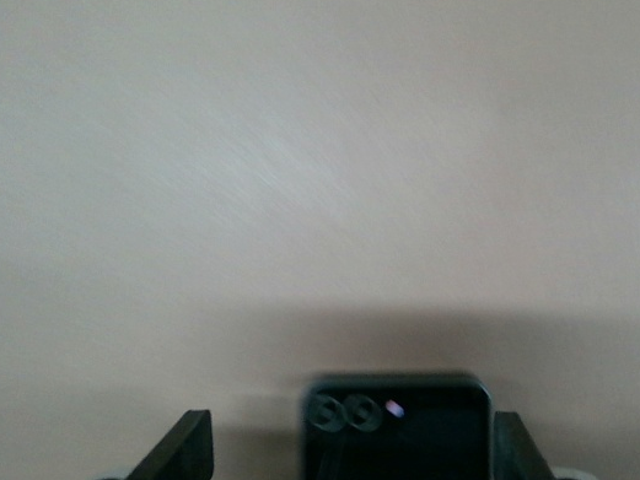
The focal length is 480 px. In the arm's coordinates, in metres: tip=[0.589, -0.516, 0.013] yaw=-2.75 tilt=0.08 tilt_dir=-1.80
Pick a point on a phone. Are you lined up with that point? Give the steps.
Phone: at (397, 448)
Where the gripper would land: (354, 412)
Offset right in the picture ≈ 0.016 m
Offset up in the picture ≈ -0.013 m
Picture right, in the arm's axes = (cos(yaw), sin(yaw)) = (cos(-2.75), sin(-2.75)) = (-0.924, -0.382)
Picture up, in the arm's axes = (-sin(yaw), cos(yaw)) = (0.382, -0.924)
Move = offset right × picture right + offset up × picture up = 0.016 × (-0.924, -0.382) + (-0.013) × (0.382, -0.924) = (-0.020, 0.006) m
New position = tip + move = (0.589, -0.516) + (-0.020, 0.006) = (0.569, -0.510) m
Distance to move = √((-0.020)² + 0.006²) = 0.021 m
Lined up (within 0.02 m)? 0.021 ≥ 0.02, so no
